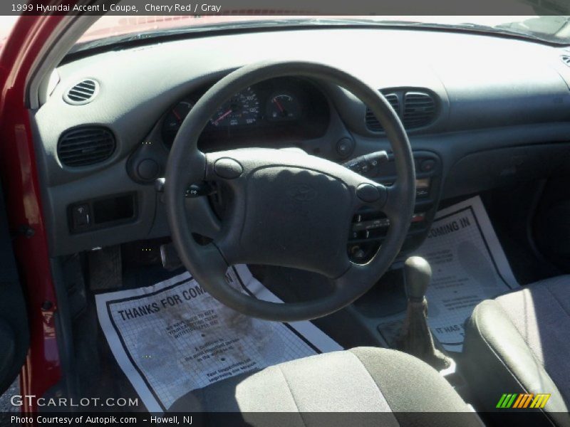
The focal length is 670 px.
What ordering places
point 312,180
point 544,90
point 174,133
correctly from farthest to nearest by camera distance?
point 544,90 > point 174,133 > point 312,180

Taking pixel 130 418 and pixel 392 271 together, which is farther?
pixel 392 271

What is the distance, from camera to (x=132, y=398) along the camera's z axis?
1847 mm

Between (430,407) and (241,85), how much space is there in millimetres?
686

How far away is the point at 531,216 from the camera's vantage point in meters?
2.54

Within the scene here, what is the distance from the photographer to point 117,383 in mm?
1887

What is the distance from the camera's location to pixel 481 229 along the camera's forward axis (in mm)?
2451

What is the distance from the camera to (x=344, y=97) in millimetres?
1744

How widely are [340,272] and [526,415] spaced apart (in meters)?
0.45

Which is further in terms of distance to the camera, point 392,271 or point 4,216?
point 392,271

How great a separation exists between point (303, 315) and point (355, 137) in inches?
26.7

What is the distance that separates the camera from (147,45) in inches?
70.8

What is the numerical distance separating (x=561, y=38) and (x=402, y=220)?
1392mm

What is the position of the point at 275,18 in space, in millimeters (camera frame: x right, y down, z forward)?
(-28, -576, 1994)

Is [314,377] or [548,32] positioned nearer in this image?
[314,377]

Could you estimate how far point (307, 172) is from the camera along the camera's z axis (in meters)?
1.31

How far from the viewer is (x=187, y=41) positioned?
180 cm

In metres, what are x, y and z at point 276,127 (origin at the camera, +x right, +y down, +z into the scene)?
(-0.02, -0.23, 1.77)

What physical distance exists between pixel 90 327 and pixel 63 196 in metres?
0.52

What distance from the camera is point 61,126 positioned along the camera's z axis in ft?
4.98

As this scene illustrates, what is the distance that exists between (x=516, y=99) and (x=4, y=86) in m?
1.46

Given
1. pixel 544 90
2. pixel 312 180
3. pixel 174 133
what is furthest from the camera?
pixel 544 90

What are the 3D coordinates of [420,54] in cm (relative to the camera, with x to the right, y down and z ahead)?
(40, -48, 202)
